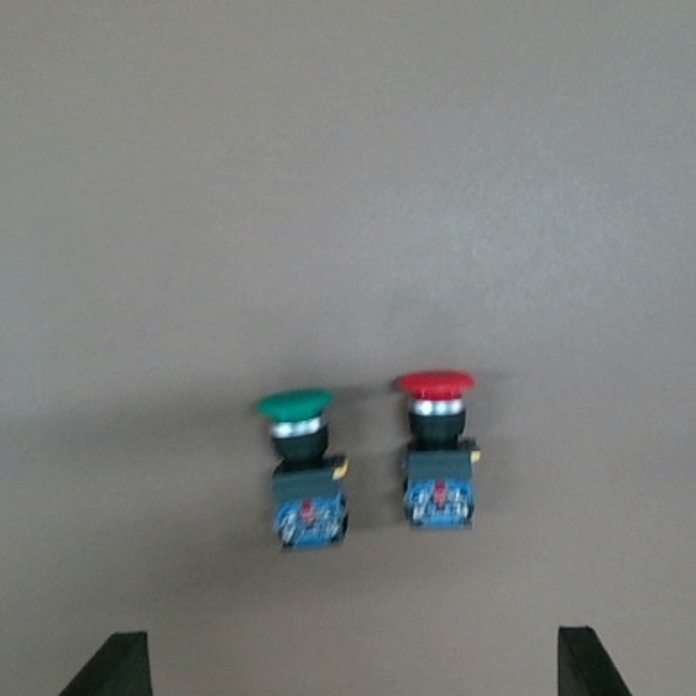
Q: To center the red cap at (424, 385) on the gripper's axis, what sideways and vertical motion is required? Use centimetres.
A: 2.5 cm to the right, then 4.0 cm up
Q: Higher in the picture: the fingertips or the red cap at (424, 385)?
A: the red cap at (424, 385)
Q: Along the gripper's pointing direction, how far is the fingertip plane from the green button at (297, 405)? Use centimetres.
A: 18.9 cm
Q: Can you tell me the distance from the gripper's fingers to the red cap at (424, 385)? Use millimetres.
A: 193 mm
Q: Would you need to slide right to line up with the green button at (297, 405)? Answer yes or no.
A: no
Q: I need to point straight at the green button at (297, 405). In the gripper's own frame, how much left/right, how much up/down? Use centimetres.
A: 3.8 cm to the left, then 3.0 cm up
